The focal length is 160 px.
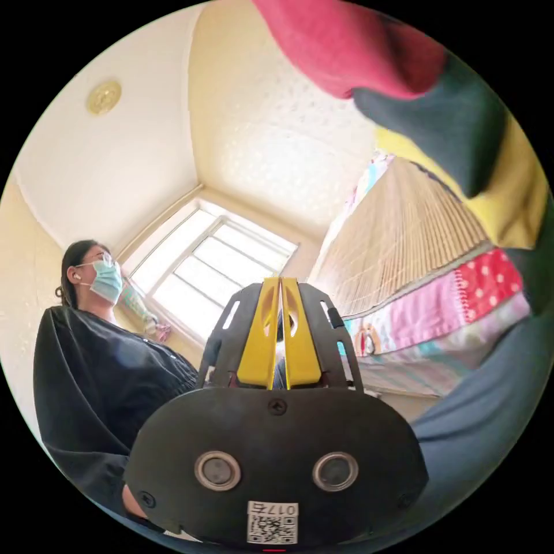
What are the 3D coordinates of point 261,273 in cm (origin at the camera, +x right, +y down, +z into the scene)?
(-23.0, -14.0, 245.0)

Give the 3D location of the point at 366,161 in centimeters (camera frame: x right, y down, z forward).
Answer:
(95.8, -128.7, 127.9)

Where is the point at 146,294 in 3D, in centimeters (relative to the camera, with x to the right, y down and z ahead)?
(-194.4, 17.3, 196.2)

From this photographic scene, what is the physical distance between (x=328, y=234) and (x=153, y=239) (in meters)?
2.740

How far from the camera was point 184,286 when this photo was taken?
2154mm

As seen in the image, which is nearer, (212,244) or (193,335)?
(193,335)

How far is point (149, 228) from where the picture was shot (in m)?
2.039

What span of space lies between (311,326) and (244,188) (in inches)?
110.00

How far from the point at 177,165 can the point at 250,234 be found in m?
1.750

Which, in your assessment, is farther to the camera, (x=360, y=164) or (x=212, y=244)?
(x=212, y=244)

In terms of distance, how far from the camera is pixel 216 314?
2067 mm

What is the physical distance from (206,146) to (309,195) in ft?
5.997

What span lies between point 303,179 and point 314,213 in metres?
0.510

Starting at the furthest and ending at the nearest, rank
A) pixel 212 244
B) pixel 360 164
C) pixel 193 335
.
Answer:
pixel 212 244 → pixel 193 335 → pixel 360 164

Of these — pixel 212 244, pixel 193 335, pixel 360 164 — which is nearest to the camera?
pixel 360 164

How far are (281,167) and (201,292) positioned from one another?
2.030 metres

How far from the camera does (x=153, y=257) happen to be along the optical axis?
2223 millimetres

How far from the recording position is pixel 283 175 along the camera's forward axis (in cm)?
191.1

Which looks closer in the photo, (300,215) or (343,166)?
(343,166)

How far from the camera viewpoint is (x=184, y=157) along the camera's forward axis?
1.943 m

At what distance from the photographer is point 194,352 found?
1.720 metres

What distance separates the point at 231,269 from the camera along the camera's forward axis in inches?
94.15

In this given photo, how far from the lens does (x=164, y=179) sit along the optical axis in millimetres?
1892
